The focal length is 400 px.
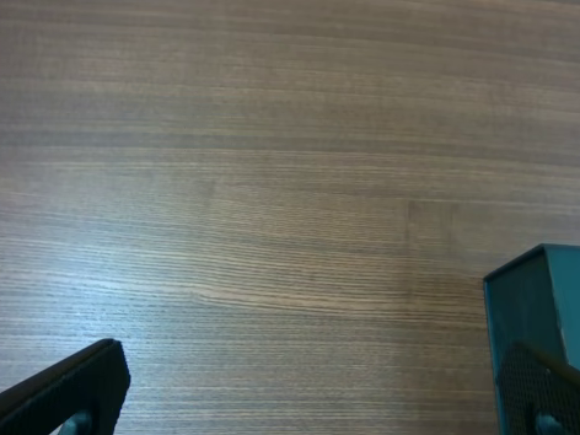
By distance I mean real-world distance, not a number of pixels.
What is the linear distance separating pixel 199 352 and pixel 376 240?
0.157 m

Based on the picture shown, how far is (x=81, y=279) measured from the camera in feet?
0.988

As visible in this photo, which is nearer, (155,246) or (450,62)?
(155,246)

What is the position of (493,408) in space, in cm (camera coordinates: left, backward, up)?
(-14.4, -27.0, -13.5)

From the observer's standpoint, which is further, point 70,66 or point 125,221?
point 70,66

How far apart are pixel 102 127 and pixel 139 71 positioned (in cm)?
6.7

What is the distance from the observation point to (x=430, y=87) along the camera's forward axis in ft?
1.264

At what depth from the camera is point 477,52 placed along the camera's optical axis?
0.407 metres

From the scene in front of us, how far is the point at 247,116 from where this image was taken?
365mm

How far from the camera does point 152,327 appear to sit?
288 mm

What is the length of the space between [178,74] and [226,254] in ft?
0.613

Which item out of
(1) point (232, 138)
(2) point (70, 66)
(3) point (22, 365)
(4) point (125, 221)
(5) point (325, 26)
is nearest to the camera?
(3) point (22, 365)

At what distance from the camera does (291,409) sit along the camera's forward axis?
0.268 metres

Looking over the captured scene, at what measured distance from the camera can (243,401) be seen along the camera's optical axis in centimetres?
27.0

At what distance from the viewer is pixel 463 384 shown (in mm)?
276

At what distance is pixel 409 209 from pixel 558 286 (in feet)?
0.429

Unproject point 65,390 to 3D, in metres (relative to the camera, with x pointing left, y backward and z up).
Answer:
(0.041, -0.076, -0.032)

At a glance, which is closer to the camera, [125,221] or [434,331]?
[434,331]

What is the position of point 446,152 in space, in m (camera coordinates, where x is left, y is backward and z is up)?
(-0.143, -0.355, 0.059)

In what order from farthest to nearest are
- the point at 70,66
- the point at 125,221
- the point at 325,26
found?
the point at 325,26
the point at 70,66
the point at 125,221

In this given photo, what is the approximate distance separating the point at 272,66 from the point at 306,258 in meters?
0.196

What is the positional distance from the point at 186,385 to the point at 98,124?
9.11 inches

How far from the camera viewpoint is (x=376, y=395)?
273mm
